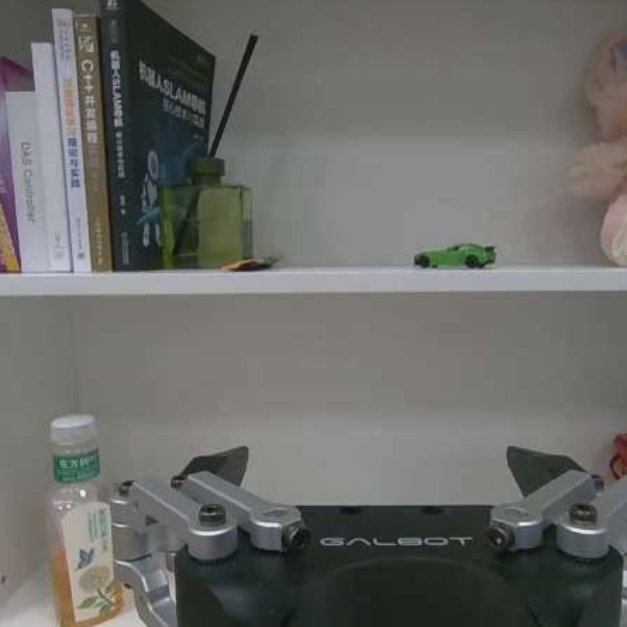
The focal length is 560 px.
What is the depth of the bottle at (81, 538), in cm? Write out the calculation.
Actual span: about 20.6 cm
Opposite edges: (68, 416), (91, 624)
Span in the image = sqrt((91 - 68)^2 + (624 - 416)^2) = 209 px
Depth = focal length * actual span / span in the image = 560 * 20.6 / 209 = 55.2 cm
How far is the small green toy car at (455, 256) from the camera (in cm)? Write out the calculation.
Actual span: about 8.0 cm
Opposite edges: (414, 256), (495, 256)
Span in the image = 495 - 414 = 81 px
Depth = focal length * actual span / span in the image = 560 * 8.0 / 81 = 55.3 cm
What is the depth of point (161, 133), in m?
0.578
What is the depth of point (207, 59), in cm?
65.8
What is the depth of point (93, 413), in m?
0.741
